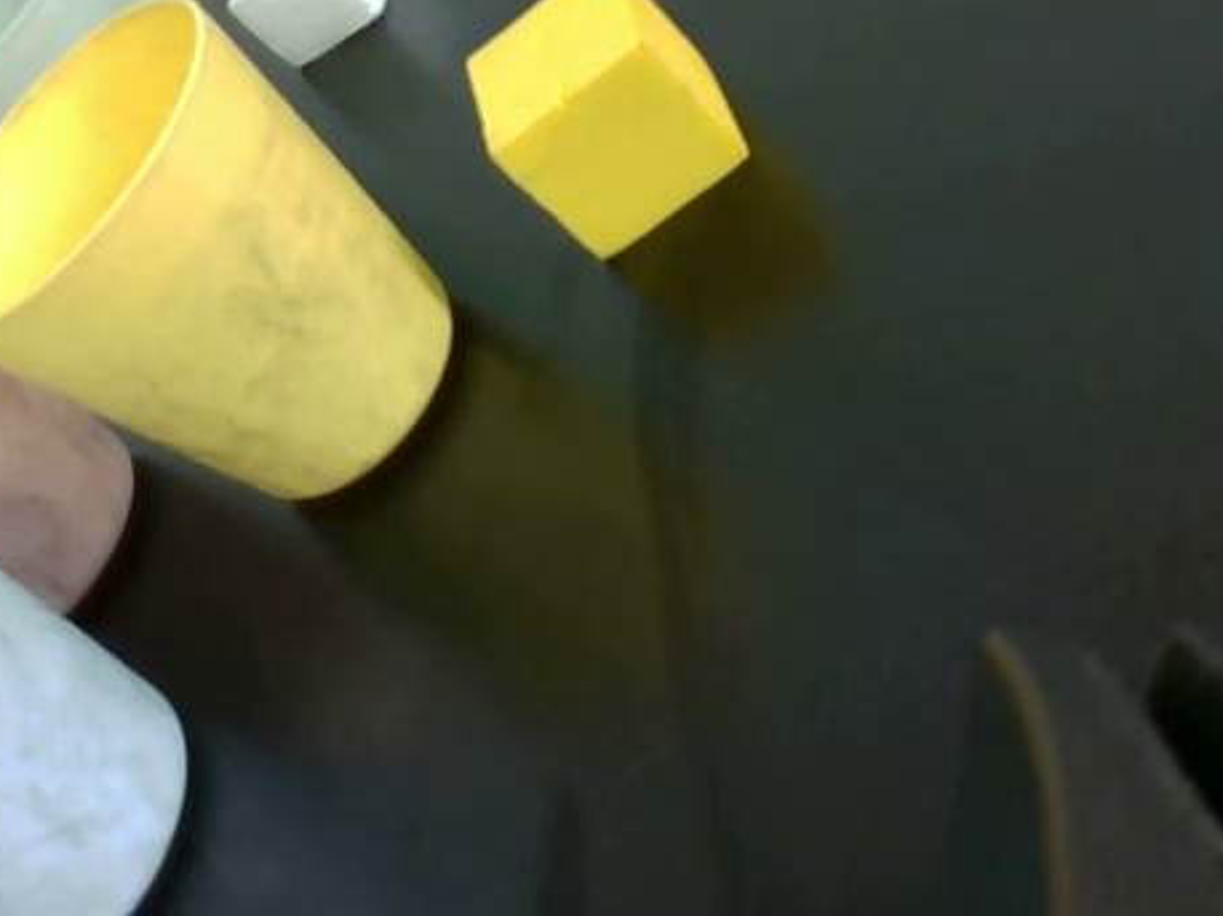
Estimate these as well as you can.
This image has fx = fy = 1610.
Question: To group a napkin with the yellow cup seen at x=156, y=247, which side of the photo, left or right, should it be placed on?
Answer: left

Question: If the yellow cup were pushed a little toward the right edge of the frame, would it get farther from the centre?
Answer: no

